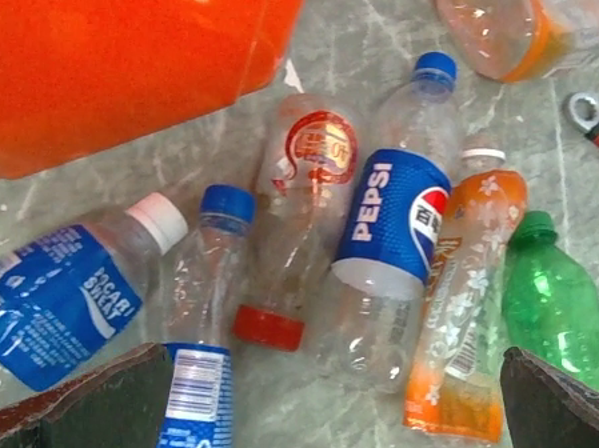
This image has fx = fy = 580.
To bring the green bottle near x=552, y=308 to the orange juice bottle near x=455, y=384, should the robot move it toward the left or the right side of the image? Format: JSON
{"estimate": "left"}
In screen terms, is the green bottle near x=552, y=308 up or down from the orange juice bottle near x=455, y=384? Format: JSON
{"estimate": "up"}
